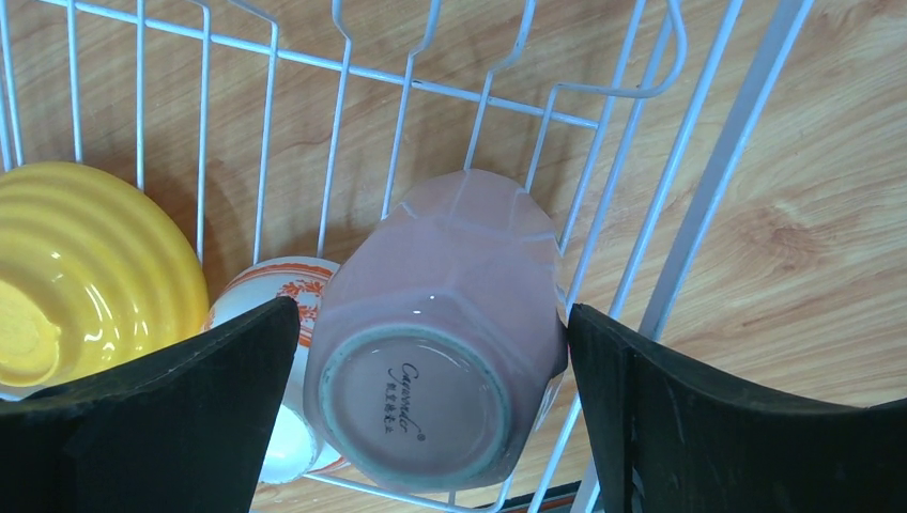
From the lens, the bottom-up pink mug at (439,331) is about 4.2 in away.
